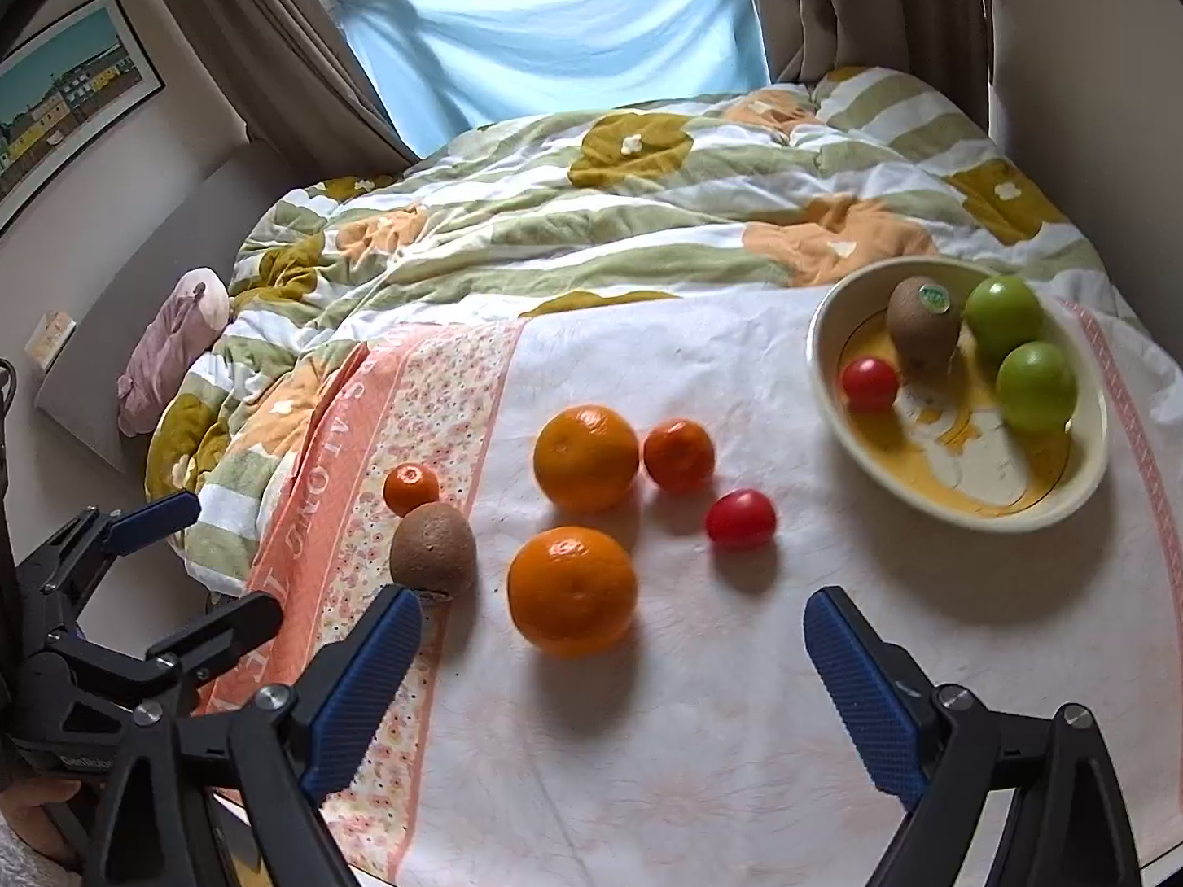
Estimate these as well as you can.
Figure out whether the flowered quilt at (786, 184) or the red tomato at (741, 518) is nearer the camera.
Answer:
red tomato
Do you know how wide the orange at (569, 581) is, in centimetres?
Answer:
5.7
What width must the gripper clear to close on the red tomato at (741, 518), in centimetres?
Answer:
3.4
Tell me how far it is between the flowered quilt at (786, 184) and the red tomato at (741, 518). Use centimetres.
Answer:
65.1
